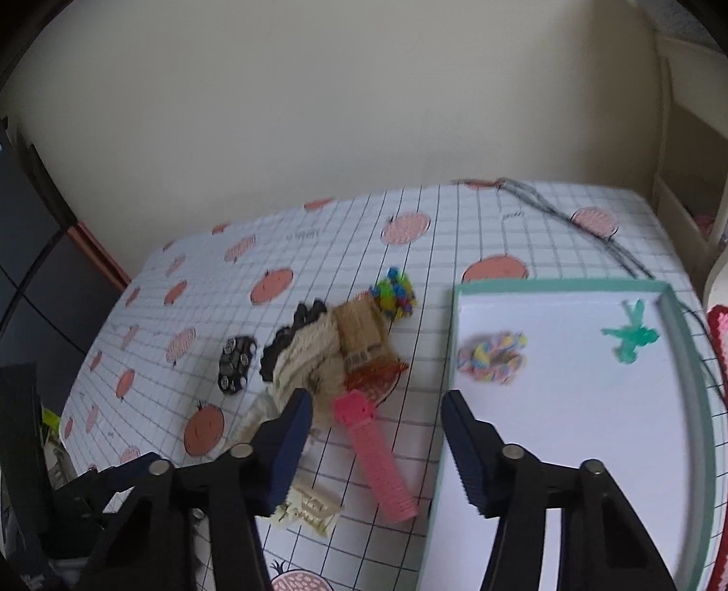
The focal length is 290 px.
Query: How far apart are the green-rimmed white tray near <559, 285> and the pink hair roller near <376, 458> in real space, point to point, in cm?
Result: about 21.0 cm
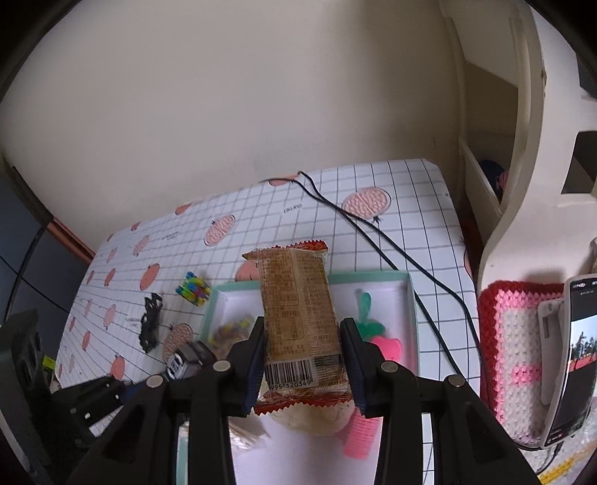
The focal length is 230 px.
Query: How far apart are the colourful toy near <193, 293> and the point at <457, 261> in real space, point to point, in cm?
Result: about 32.9 cm
